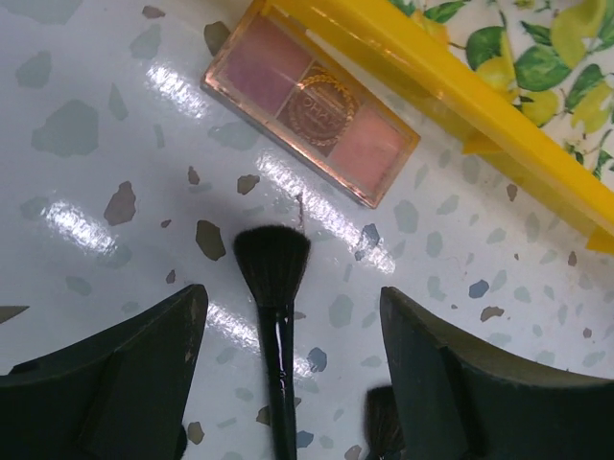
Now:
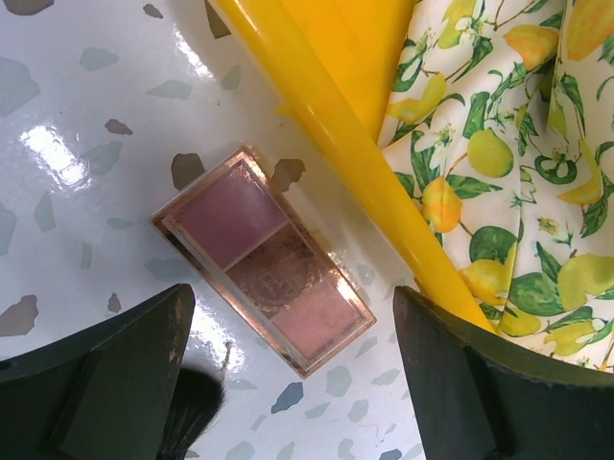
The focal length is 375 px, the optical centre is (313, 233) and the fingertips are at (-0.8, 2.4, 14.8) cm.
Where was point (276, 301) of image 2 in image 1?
[328, 134]
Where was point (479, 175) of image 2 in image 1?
out of view
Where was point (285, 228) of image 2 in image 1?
[314, 65]
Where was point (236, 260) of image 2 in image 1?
[282, 105]
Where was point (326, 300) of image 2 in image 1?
[371, 125]
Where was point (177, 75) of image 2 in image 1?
out of view
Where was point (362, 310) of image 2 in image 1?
[404, 130]
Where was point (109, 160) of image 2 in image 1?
[154, 43]
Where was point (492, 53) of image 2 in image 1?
out of view
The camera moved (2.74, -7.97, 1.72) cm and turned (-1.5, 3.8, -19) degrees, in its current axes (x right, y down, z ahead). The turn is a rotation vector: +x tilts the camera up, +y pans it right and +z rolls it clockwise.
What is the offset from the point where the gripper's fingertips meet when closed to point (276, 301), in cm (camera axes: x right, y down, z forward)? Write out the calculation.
In image 1: (328, 134)
Lens distortion: small
With the camera's turn undone = (328, 134) rotated by (1.5, -3.8, 19) degrees = (337, 130)
Disparity in y = 130 - 301 = -171 px
Pixels from centre = 130 - 233 = -103 px
Depth = (focal length * move down - pixels from centre * move ahead) / disparity = (375 * (-7.97) - (-103) * 1.72) / (-171) = (-2988.75 - (-177.16)) / (-171) = -2811.59 / (-171) = 16.4 cm
Right of the camera = (x - centre x) * depth / focal length = (276 - 313) * 16.4 / 375 = -1.6 cm
Down from the camera = (y - centre y) * depth / focal length = (301 - 233) * 16.4 / 375 = 3.0 cm
From the fingertips = (right, down, depth) - fingertips = (-1.6, 3.0, 16.4) - (-0.8, 2.4, 14.8) = (-0.8, 0.6, 1.6) cm
Between the fingers? maybe
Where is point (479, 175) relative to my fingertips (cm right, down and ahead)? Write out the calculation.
In image 1: out of view, so can't triangulate
Depth ≈ 15.5 cm
Right of the camera = (x - centre x) * depth / focal length = (479 - 313) * 15.5 / 375 = 6.9 cm
Down from the camera = (y - centre y) * depth / focal length = (175 - 233) * 15.5 / 375 = -2.4 cm
From the fingertips = (right, down, depth) - fingertips = (6.9, -2.4, 15.5) - (-0.8, 2.4, 14.8) = (7.7, -4.8, 0.7) cm
Between the fingers? no
